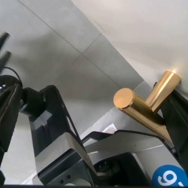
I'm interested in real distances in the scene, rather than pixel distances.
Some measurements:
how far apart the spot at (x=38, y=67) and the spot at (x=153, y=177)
About 51.4 cm.
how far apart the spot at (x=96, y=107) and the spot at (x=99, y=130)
About 14.4 cm.
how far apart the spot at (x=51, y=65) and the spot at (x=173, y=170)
About 50.8 cm.
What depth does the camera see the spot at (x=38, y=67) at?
About 62.8 cm.
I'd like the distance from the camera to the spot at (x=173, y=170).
About 47.9 cm.
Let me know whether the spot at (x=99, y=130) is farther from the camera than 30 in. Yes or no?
Yes.
